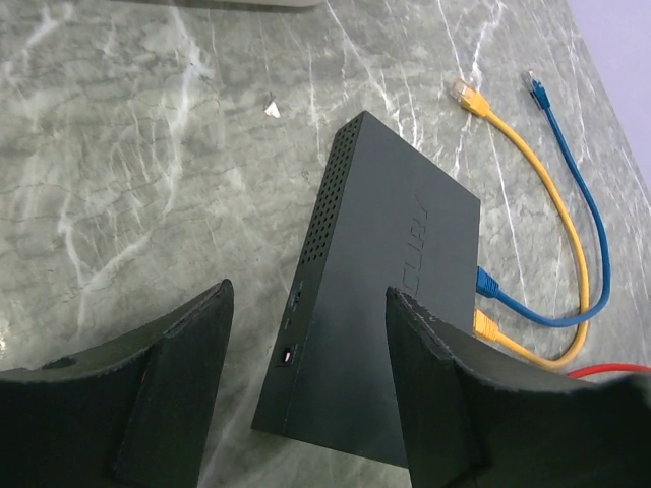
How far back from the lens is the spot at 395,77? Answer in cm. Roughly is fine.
Close to 27 cm.
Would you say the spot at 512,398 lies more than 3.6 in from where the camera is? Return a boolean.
False
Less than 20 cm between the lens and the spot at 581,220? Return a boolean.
False
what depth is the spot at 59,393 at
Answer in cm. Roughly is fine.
Close to 5 cm.
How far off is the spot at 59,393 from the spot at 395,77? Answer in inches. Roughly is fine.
I get 11 in.
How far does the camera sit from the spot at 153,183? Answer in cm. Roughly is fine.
The depth is 16 cm.
